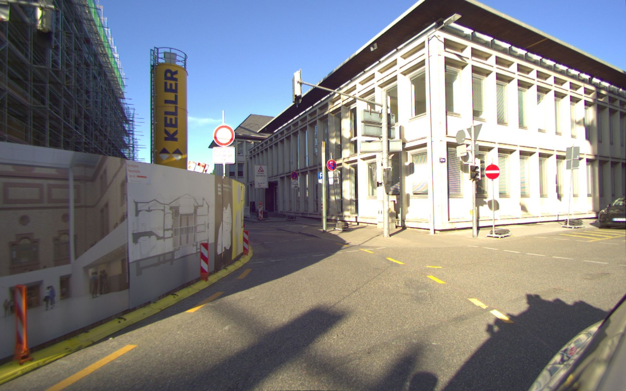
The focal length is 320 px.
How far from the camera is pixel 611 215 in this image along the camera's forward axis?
15378 millimetres

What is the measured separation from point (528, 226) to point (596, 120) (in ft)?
41.3

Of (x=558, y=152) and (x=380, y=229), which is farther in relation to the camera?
(x=558, y=152)

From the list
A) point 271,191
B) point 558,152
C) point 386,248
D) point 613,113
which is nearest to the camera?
point 386,248

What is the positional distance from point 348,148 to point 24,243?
19.5 metres

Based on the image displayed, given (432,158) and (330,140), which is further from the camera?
(330,140)

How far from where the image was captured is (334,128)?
23414mm

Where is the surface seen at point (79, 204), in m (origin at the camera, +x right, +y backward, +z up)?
(-2.65, -3.75, -0.15)

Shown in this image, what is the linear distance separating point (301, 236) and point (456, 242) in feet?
21.0

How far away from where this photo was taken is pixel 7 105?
52.1 ft

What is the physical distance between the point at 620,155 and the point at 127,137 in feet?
187

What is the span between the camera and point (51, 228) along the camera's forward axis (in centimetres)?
346

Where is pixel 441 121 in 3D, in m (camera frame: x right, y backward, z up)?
(5.78, -14.13, 2.95)

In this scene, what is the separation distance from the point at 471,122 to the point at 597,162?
13.7 metres

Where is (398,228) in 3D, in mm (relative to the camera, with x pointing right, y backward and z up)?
(4503, -16237, -1755)

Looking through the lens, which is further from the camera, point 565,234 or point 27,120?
point 27,120

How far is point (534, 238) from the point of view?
11.8m

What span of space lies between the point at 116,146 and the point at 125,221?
41.7 metres

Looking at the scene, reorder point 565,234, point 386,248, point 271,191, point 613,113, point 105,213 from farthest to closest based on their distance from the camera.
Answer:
point 271,191, point 613,113, point 565,234, point 386,248, point 105,213

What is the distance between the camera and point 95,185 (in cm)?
394

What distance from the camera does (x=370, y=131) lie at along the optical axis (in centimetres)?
1348

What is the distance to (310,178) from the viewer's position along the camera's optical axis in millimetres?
26898

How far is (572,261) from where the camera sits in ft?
24.8
